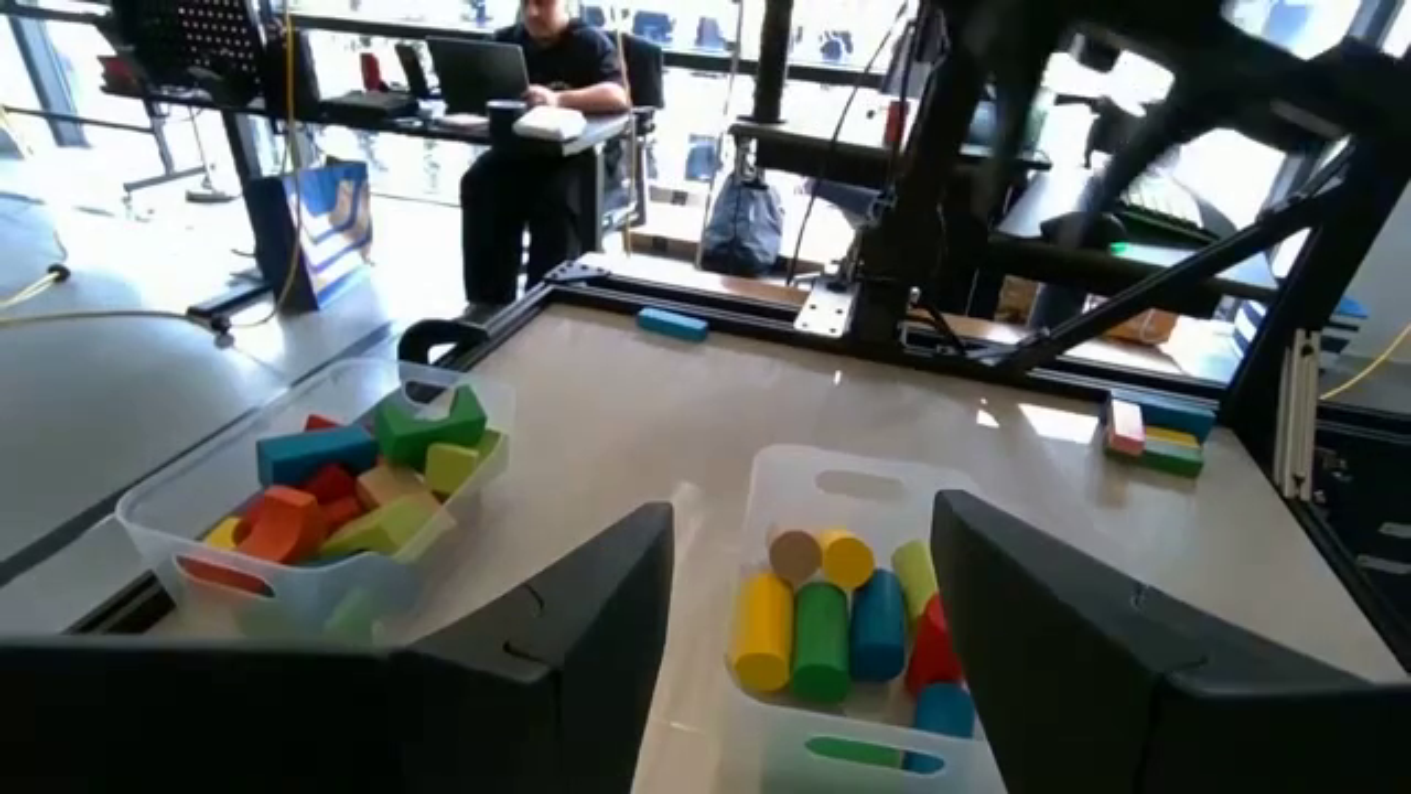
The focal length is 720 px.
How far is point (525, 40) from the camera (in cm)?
245.5
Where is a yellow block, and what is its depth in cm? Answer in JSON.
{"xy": [761, 638], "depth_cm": 37.6}
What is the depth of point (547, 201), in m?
2.442
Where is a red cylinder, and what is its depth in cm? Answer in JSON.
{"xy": [933, 669], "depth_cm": 36.4}
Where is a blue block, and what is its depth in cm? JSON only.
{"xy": [296, 453], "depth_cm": 41.7}
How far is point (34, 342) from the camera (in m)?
2.401
